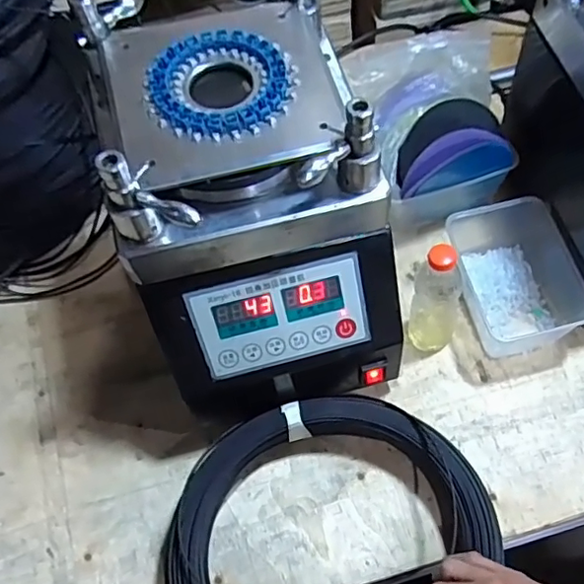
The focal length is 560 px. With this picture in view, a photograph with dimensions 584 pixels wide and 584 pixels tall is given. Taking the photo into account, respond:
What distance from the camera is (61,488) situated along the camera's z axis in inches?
23.50

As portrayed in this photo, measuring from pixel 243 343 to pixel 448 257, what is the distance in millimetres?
213

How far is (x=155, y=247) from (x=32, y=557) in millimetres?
353

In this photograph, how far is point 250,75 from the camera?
0.509 meters

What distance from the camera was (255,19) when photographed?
54.8cm

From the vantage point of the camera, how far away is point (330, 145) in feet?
1.505

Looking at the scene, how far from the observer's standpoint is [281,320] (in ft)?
1.706

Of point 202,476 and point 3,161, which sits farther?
point 3,161

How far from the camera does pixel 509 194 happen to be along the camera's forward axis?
29.63 inches

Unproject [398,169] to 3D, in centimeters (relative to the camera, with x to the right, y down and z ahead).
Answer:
(12.8, -13.2, 70.4)

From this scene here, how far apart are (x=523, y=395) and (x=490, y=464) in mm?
92

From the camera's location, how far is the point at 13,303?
743 mm

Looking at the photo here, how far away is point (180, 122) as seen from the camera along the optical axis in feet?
1.559

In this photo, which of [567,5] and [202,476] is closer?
[202,476]

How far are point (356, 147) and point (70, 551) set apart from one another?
0.473 m

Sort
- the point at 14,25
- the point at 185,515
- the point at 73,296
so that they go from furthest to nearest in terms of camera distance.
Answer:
1. the point at 73,296
2. the point at 14,25
3. the point at 185,515

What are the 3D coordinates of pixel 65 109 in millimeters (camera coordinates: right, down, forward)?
(-244, -185, 724)

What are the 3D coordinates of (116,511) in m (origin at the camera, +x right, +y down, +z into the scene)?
(-0.184, 0.235, 0.578)

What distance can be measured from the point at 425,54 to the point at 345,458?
0.455 m

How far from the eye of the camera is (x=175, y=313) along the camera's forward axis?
503 mm

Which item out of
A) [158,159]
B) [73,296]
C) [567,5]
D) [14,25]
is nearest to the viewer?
[158,159]

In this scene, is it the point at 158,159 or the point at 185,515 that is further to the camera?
the point at 185,515

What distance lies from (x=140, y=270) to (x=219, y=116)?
13.1 centimetres
